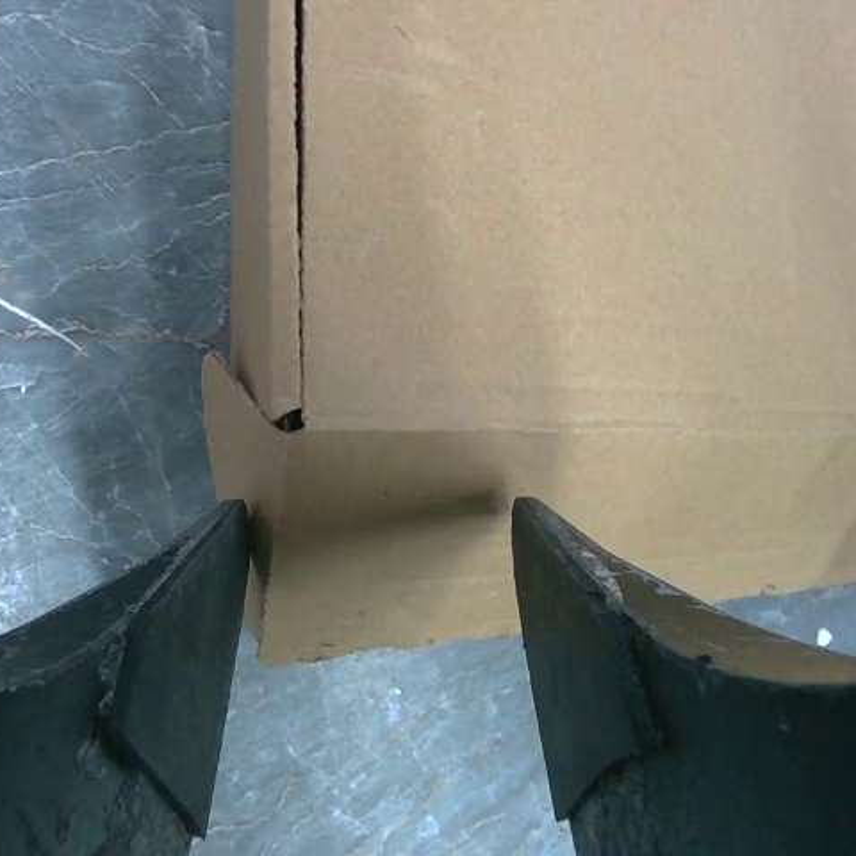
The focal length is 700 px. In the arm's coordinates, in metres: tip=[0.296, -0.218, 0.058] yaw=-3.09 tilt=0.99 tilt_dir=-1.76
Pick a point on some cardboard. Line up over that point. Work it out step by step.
Cardboard: pixel (600, 259)
Spot straight below the gripper: (372, 516)
Error right in the image ≈ 0.047 m
Error up in the image ≈ 0.056 m
Image right, in the arm's axes = (cos(yaw), sin(yaw)) = (cos(-3.09), sin(-3.09)) = (-0.999, -0.052)
Image up, in the arm's axes = (-sin(yaw), cos(yaw)) = (0.052, -0.999)
Move = error right × image right + error up × image up = 0.047 × (-0.999, -0.052) + 0.056 × (0.052, -0.999) = (-0.044, -0.058) m
New position = tip + move = (0.296, -0.218) + (-0.044, -0.058) = (0.252, -0.276) m
Distance to move = √((-0.044)² + (-0.058)²) = 0.073 m
Lined up already (within 0.02 m)? 0.073 ≥ 0.02, so no
